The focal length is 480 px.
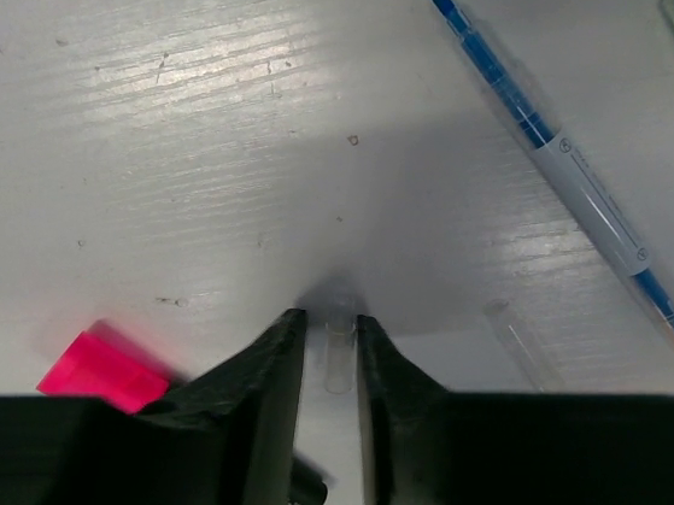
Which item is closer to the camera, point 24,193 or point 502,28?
point 502,28

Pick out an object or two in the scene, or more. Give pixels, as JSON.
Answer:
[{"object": "clear cap", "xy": [339, 363]}]

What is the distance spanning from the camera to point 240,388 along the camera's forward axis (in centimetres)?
8.6

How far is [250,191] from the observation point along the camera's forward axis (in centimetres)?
13.6

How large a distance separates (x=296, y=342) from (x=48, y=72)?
97 millimetres

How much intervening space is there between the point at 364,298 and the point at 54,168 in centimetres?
9.7

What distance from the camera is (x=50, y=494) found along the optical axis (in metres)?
0.032

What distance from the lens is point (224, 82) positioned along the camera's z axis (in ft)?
0.409

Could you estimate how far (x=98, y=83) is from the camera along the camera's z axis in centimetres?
12.7

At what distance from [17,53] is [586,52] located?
145mm

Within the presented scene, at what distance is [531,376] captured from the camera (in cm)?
15.5

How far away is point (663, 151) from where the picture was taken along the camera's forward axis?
0.125 meters

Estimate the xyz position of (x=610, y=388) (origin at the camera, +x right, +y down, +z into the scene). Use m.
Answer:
(0.093, 0.046, 0.155)

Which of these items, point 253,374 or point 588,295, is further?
point 588,295

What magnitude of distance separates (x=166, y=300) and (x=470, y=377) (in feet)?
0.337

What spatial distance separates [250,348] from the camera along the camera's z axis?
0.357ft

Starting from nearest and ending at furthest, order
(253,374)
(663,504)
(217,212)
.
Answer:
(663,504) → (253,374) → (217,212)

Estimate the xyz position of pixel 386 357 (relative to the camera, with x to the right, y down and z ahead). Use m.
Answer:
(0.011, 0.023, 0.102)
